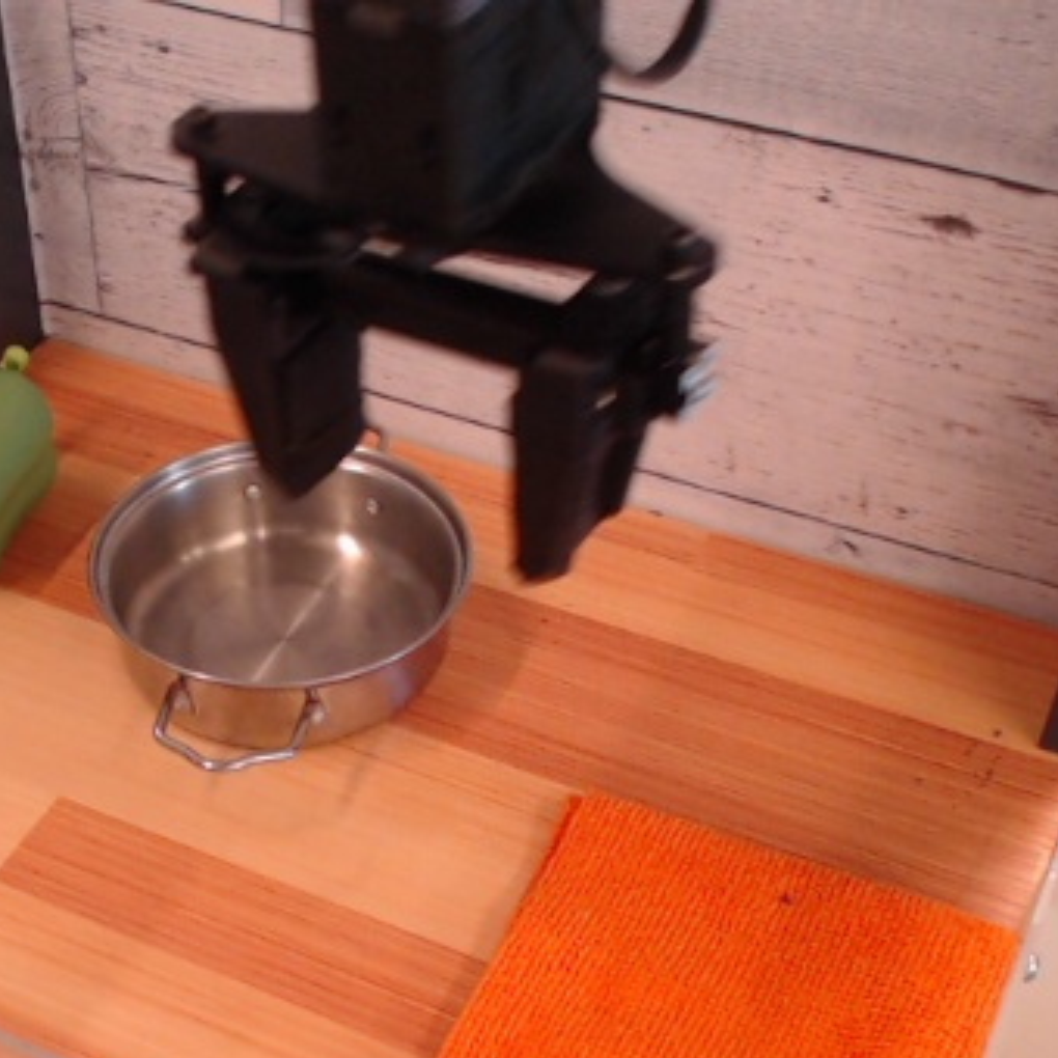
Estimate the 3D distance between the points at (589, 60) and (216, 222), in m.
0.072
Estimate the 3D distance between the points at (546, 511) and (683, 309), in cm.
4.5
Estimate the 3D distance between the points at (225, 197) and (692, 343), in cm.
9.0
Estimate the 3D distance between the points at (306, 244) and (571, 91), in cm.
5.4
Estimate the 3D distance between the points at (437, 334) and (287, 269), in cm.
2.9
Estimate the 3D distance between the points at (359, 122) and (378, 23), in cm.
1.8
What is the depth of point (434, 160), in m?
0.294
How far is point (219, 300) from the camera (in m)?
0.338
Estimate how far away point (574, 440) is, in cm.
31.3
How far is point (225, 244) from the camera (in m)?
0.333
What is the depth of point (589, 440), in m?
0.312
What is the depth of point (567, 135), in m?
0.317
